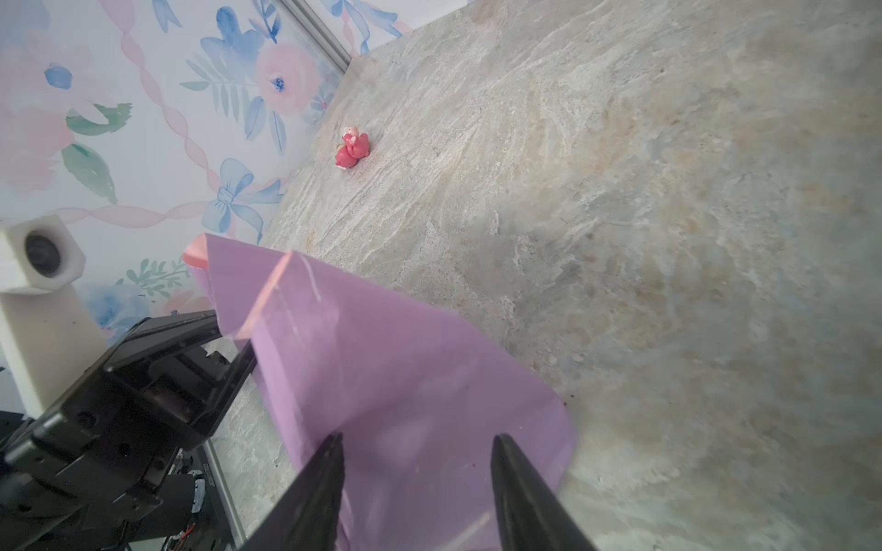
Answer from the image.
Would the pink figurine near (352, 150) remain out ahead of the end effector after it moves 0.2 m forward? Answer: yes
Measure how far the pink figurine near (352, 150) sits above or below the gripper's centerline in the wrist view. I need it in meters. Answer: 0.036 m up
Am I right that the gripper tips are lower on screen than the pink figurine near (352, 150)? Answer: yes
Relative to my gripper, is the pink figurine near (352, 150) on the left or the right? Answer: left
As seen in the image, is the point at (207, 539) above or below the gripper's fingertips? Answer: below
